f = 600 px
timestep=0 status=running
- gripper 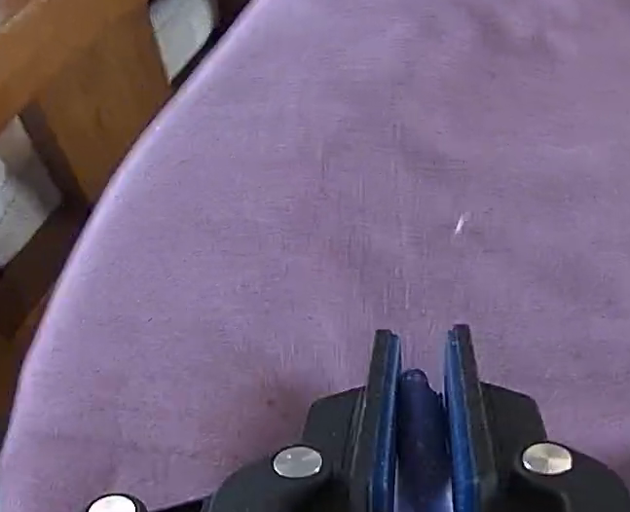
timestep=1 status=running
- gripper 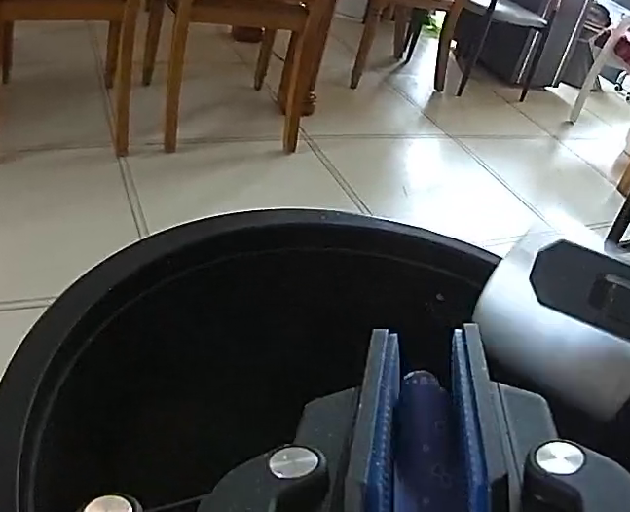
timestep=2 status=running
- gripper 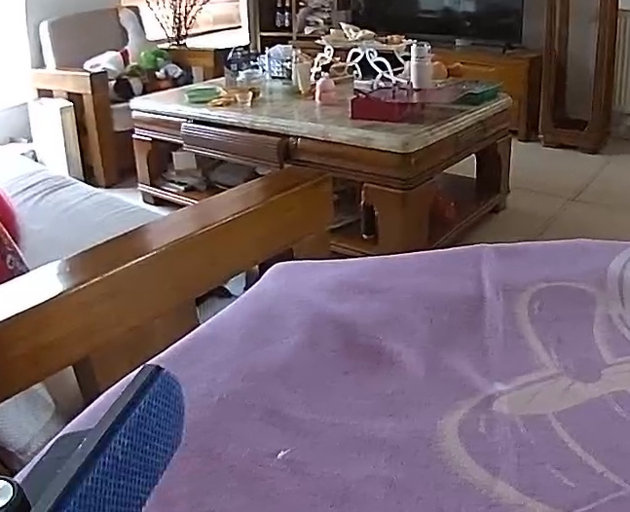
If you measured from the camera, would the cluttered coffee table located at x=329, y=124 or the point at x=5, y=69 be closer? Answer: the cluttered coffee table located at x=329, y=124
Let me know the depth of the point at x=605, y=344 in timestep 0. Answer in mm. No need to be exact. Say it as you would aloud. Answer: one hundred thirty-one millimetres
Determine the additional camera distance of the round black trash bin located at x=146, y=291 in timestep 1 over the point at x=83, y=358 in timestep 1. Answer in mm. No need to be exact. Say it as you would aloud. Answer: thirty-three millimetres
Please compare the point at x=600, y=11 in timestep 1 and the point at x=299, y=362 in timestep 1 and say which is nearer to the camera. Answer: the point at x=299, y=362 in timestep 1
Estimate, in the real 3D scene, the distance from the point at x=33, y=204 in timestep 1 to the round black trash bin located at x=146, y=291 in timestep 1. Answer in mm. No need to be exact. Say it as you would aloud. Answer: one thousand four hundred seventy-seven millimetres
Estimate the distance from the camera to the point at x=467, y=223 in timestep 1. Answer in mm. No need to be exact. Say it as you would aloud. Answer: one thousand nine hundred seventy-two millimetres
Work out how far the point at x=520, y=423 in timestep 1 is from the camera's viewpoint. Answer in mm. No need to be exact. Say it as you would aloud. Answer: ninety-four millimetres
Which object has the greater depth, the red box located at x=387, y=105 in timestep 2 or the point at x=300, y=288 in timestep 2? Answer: the red box located at x=387, y=105 in timestep 2
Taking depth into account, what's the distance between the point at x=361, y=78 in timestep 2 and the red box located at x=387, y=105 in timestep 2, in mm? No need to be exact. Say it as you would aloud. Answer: four hundred three millimetres
